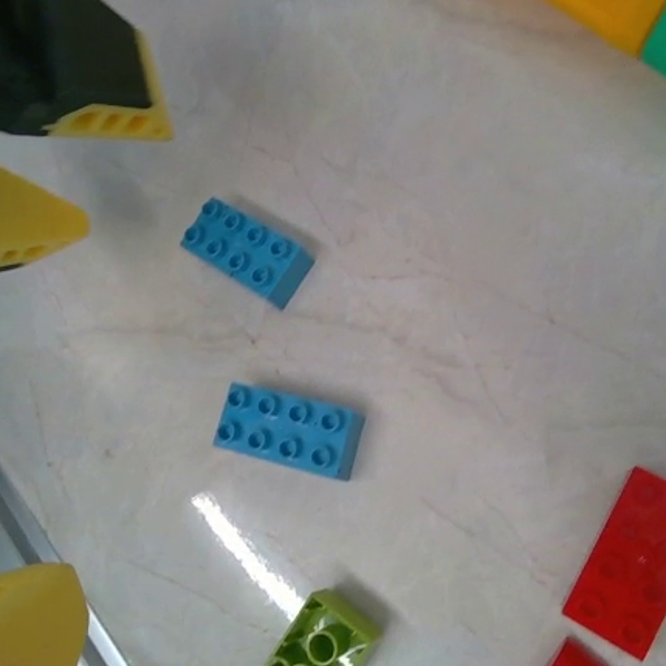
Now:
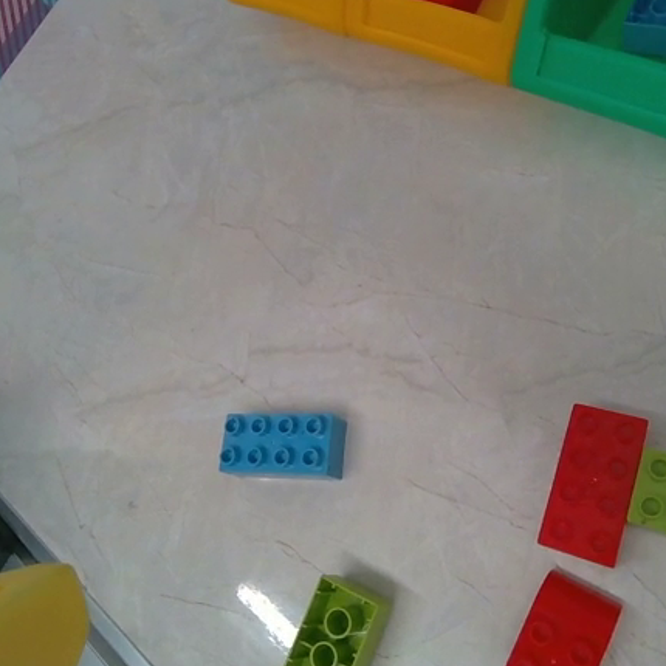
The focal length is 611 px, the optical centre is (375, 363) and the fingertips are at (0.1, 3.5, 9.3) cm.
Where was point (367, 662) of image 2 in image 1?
out of view
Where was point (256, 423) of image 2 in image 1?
[264, 402]
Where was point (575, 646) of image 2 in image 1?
out of view
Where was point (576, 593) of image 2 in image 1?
out of view
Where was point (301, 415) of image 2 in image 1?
[316, 404]
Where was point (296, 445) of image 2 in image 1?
[306, 437]
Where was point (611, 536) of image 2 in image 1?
[647, 627]
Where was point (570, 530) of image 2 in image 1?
[603, 608]
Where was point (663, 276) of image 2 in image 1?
out of view
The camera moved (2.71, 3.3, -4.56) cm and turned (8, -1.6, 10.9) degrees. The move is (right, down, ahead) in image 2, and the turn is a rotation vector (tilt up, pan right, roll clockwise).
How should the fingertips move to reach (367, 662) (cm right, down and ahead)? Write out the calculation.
In image 1: out of view, so can't triangulate
Depth ≈ 27.5 cm
Right of the camera ≈ -0.3 cm
Down from the camera ≈ 13.6 cm
From the fingertips = (right, down, depth) − fingertips = (-0.3, 13.6, 27.5) − (0.1, 3.5, 9.3) = (-0.4, 10.1, 18.2) cm
Between the fingers? no
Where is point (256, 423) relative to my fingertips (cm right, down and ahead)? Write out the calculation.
In image 1: (264, 402)
Lens distortion: small
With the camera's turn undone = (264, 402) rotated by (-8, 1.6, -10.9) degrees = (297, 507)
Parallax in y = 507 − 423 = 84 px
Pixels from centre = 507 − 363 = 144 px
Depth = (focal length × move down − pixels from centre × move ahead) ÷ parallax = (611 × 3.3 − 144 × (-4.56)) ÷ 84 = (2016.3 − (-656.64)) ÷ 84 = 2672.94 ÷ 84 = 31.8 cm
Right of the camera = (x − centre x) × depth ÷ focal length = (256 − 375) × 31.8 ÷ 611 = -6.2 cm
Down from the camera = (y − centre y) × depth ÷ focal length = (423 − 363) × 31.8 ÷ 611 = 3.1 cm
From the fingertips = (right, down, depth) − fingertips = (-6.2, 3.1, 31.8) − (0.1, 3.5, 9.3) = (-6.3, -0.4, 22.5) cm
Between the fingers? no
